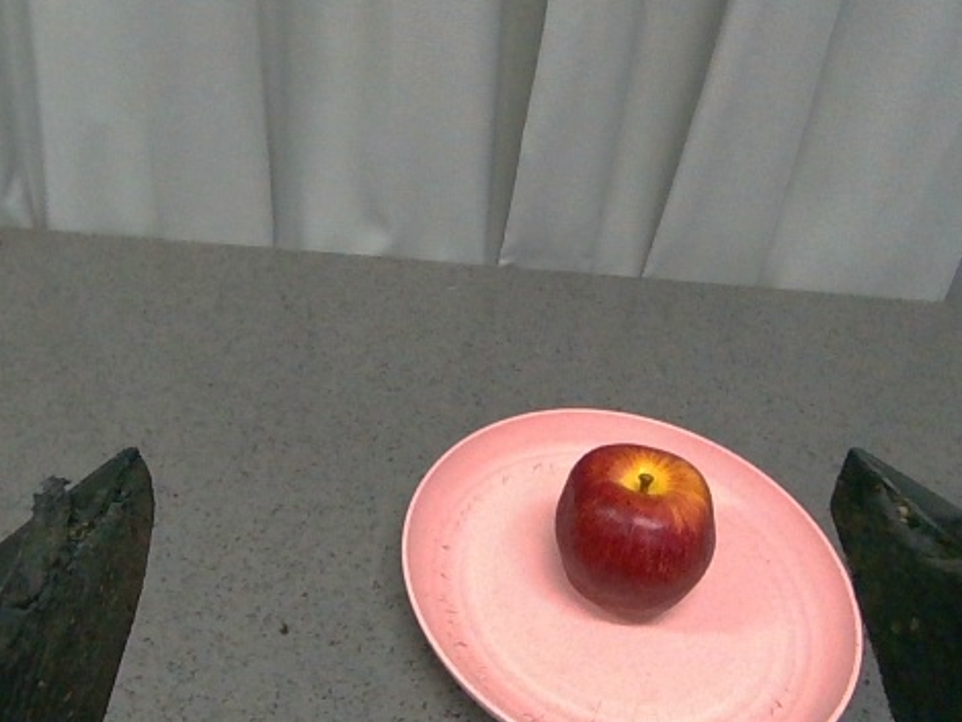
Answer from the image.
In end-effector terms, how much left/right and up/down until the tool tip points at the apple?
[A] right 3.7 in, up 7.9 in
[B] left 3.7 in, down 7.9 in
[C] left 3.7 in, up 7.9 in
[D] right 3.7 in, down 7.9 in
Answer:
D
How far does the hand have to reach forward to get level with the apple?
[A] 1.9 in
[B] 3.0 in
[C] 4.9 in
[D] 7.8 in
Answer:
D
